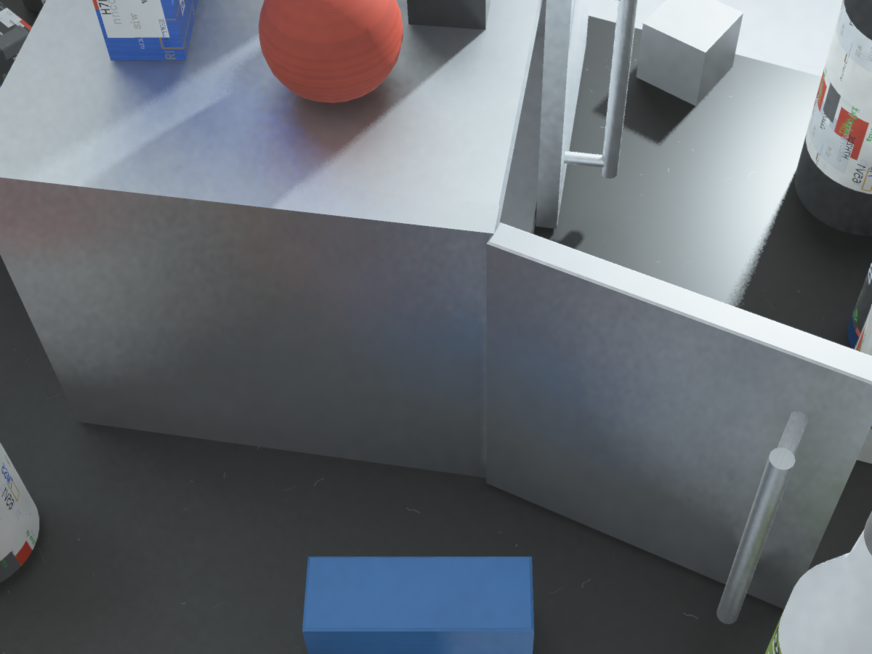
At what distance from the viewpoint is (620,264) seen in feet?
2.841

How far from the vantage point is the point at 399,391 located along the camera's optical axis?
0.716 m

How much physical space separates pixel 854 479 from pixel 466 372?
0.811 feet

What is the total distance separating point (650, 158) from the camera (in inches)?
36.24

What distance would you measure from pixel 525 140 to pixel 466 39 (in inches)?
9.56

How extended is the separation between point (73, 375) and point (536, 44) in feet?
1.379

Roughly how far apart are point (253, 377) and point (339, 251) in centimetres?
13.4

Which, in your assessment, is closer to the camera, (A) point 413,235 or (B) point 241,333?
(A) point 413,235

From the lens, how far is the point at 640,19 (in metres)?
2.041

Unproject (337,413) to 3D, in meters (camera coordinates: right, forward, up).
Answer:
(-0.055, 0.746, -0.049)

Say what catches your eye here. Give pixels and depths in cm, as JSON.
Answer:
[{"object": "block", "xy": [689, 46], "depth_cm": 91.5}]

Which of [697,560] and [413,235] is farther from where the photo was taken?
[697,560]

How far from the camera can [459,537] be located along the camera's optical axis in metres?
0.752

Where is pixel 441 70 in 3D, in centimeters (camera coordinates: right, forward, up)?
(0.3, 66.0, 12.8)

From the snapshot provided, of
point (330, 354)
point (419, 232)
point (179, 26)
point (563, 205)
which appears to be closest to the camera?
point (419, 232)

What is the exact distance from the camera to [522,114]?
36.46 inches

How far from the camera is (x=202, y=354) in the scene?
720 millimetres

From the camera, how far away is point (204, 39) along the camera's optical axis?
0.679 m
